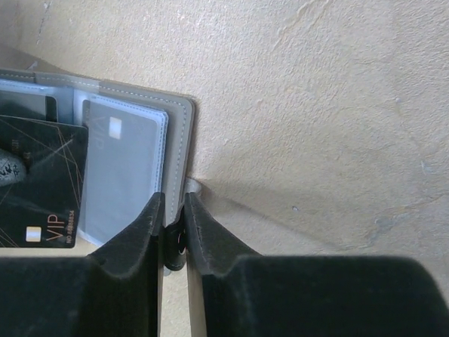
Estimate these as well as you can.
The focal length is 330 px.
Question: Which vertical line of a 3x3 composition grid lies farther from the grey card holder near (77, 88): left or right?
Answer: Right.

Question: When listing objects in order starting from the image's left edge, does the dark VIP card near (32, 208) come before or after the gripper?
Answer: Before.

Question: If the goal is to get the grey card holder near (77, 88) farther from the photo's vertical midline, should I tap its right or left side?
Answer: Right.

